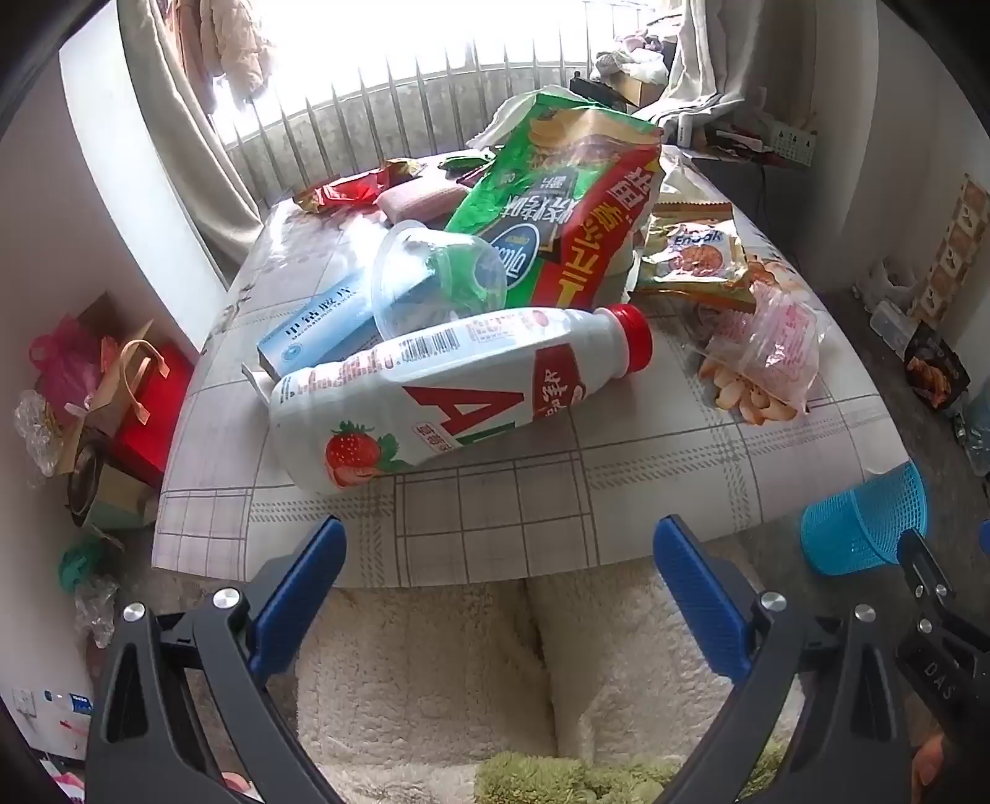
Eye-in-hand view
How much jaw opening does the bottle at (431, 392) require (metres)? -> about 0.057m
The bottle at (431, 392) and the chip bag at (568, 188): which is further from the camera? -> the chip bag
